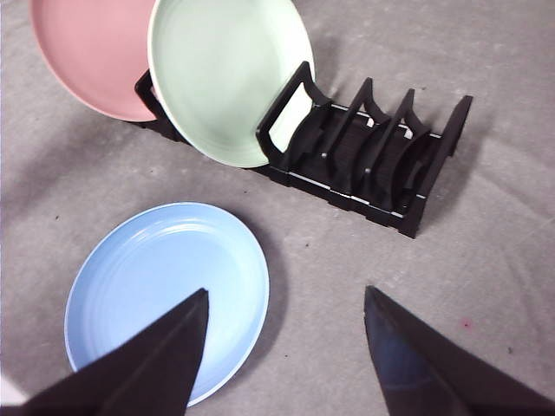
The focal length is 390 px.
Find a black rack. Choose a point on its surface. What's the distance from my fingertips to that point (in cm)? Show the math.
Where the fingertips would meet: pixel (287, 300), depth ≈ 12.3 cm
Black rack: pixel (370, 162), depth ≈ 34.1 cm
Ahead = object depth − fingertip depth = 34.1 − 12.3 = 21.8 cm
Right of the fingertips ≈ 7.4 cm
Down from the fingertips ≈ -6.8 cm
Total distance = √(ahead² + right² + down²) = √(21.8² + 7.4² + (-6.8)²) = 24.0 cm
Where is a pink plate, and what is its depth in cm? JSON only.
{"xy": [91, 39], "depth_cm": 44.7}
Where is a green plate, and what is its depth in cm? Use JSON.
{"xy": [224, 56], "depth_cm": 40.1}
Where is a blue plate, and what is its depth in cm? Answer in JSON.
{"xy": [174, 250], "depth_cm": 41.1}
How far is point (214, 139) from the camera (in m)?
0.39
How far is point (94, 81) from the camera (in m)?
0.45
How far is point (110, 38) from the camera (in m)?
0.46
